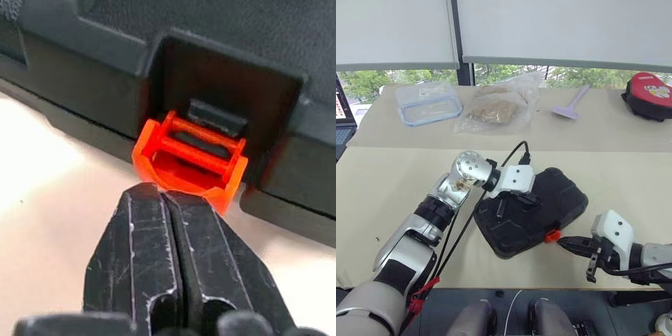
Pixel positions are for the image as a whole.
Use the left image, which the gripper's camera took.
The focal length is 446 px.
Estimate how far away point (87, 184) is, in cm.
15.7
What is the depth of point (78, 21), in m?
0.107
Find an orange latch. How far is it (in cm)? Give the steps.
Location: (193, 155)
Endpoints: (139, 136), (240, 180)
Apparent size = √((240 − 139)² + (180 − 136)²) = 110 px
True size ≈ 2.7 cm
Depth = focal length × true size ÷ apparent size = 446 × 2.7 ÷ 110 = 10.9 cm
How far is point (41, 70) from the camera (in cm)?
12.3
